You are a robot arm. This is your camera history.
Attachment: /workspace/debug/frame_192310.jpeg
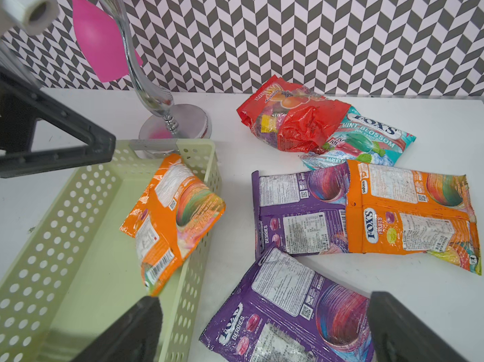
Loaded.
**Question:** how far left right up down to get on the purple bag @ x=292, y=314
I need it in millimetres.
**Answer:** 51 millimetres right, 173 millimetres down

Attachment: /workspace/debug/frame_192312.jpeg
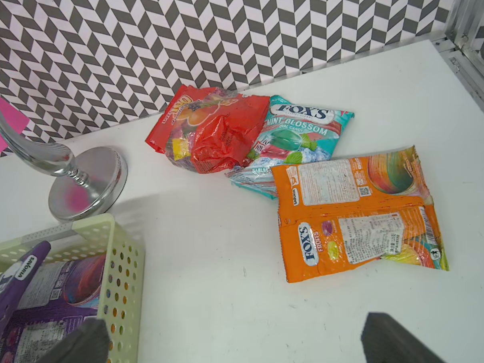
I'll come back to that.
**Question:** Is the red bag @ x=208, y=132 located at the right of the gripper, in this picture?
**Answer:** no

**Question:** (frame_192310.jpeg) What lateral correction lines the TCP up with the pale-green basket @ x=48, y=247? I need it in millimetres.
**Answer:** 261 millimetres left

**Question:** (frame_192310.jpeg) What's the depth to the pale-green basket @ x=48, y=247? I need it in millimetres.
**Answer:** 295 millimetres

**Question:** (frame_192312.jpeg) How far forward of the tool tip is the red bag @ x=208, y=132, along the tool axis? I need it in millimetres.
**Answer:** 307 millimetres

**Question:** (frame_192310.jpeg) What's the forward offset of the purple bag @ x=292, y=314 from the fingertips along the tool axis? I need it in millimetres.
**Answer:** 108 millimetres

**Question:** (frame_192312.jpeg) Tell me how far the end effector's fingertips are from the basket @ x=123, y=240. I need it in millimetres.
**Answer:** 269 millimetres

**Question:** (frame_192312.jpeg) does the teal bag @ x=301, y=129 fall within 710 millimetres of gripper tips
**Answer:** yes

